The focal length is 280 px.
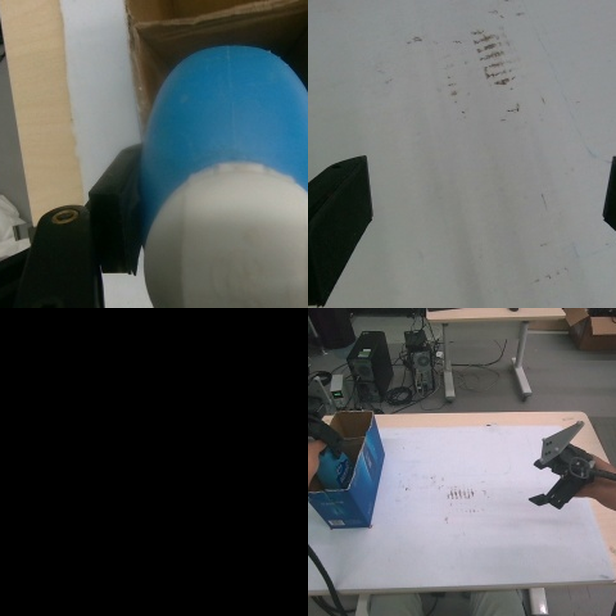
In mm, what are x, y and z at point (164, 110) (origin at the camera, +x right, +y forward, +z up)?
(4, 88, 13)

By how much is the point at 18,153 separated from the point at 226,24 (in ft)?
3.854

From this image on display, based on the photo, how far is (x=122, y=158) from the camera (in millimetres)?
97

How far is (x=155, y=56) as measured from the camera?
0.157m

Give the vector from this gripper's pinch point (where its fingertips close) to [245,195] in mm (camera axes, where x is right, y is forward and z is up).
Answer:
(-8, -51, -2)

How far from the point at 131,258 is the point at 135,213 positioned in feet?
0.042

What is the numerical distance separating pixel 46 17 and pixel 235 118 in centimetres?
34.4

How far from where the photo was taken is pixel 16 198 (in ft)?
3.912

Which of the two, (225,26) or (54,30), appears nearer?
(225,26)

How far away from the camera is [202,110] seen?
0.261 ft

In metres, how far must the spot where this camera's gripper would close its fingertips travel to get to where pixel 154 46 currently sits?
0.081

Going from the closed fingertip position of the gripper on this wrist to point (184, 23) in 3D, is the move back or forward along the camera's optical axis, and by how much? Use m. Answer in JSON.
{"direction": "forward", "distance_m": 0.019}

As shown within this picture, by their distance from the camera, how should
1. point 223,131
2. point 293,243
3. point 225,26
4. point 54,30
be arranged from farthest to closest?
1. point 54,30
2. point 225,26
3. point 223,131
4. point 293,243

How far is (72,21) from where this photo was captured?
0.331 meters

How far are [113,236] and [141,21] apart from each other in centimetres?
10.6

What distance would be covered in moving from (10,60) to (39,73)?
0.043 metres

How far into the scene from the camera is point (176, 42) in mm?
149

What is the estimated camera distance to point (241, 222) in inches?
2.21

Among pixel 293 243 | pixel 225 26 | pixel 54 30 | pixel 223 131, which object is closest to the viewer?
pixel 293 243

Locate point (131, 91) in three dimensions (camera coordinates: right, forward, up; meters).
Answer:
(-0.024, 0.315, 0.069)

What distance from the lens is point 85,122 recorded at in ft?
1.098

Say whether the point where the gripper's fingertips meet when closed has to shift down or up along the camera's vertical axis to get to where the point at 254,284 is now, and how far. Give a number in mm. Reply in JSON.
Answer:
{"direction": "down", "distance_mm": 18}

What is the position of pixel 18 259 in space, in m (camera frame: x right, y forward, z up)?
(-0.033, 0.076, -0.027)

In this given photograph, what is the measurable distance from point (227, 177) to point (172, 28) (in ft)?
0.315

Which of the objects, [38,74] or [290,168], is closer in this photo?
[290,168]

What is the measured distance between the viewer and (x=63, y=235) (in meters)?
0.070
